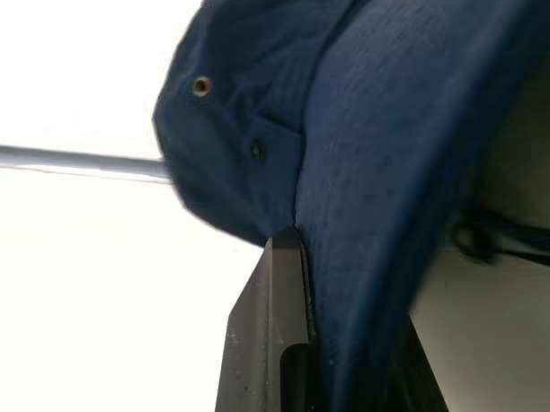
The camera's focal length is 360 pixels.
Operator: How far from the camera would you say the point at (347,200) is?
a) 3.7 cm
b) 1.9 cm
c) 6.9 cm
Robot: c
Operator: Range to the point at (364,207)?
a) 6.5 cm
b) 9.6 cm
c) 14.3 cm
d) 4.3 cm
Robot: a
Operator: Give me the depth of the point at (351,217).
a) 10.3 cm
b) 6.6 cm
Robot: b
